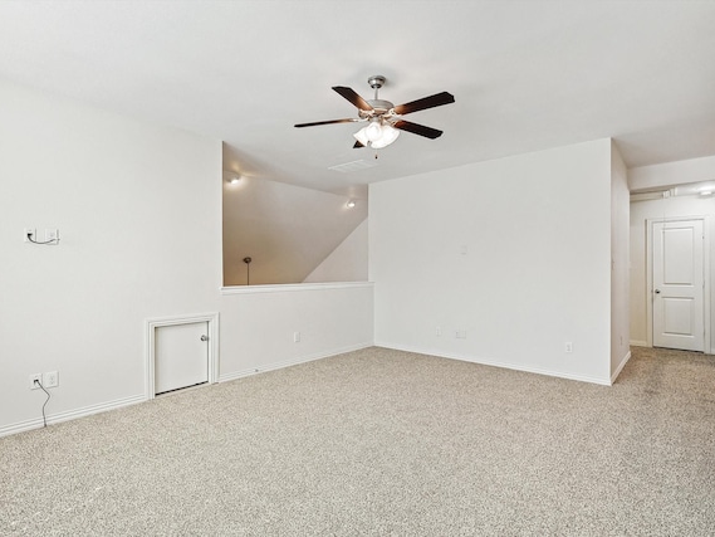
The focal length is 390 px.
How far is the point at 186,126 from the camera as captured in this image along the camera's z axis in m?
3.60

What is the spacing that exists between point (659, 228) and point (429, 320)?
12.0ft

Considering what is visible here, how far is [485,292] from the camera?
4773mm

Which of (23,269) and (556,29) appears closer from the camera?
(556,29)

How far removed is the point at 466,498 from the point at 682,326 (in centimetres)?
540

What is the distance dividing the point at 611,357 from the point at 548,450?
6.54 feet

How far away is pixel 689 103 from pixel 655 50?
1.07 metres

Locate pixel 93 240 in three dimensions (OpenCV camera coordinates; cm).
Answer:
(-210, -22, 313)

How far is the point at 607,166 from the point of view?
3.88m

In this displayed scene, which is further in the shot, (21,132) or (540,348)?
(540,348)

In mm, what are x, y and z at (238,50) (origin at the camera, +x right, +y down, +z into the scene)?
(-712, -1297, 2352)

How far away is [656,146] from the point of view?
4096mm

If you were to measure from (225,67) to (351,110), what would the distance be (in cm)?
103

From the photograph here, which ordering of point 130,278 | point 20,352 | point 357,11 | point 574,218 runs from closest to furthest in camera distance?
point 357,11
point 20,352
point 130,278
point 574,218

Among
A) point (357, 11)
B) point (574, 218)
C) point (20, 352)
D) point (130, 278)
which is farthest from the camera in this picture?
point (574, 218)

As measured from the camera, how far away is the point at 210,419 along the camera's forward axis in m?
3.00

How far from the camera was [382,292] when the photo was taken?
19.0ft

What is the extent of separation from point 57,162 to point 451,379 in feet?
12.9

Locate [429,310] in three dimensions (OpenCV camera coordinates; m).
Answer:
(0.96, 0.55, 5.27)

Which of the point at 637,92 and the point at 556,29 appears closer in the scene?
the point at 556,29

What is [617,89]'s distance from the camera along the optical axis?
2856mm

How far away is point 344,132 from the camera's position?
148 inches

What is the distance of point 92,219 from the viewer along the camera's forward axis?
3.13 metres
